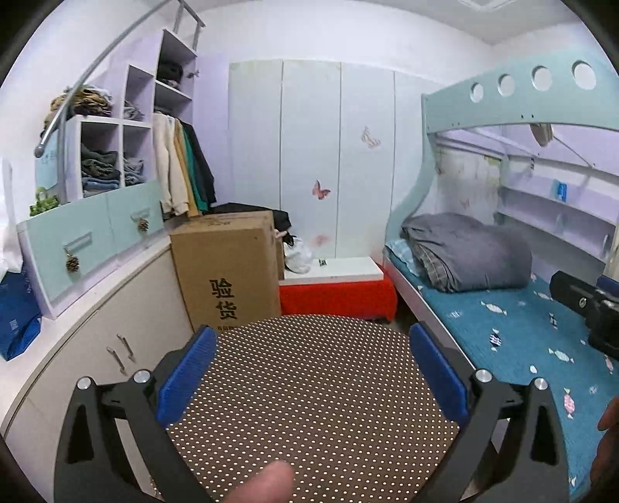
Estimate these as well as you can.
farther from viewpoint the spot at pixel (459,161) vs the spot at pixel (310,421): the spot at pixel (459,161)
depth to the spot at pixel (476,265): 107 cm
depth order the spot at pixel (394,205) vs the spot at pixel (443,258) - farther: the spot at pixel (394,205)
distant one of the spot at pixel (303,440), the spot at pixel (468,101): the spot at pixel (468,101)
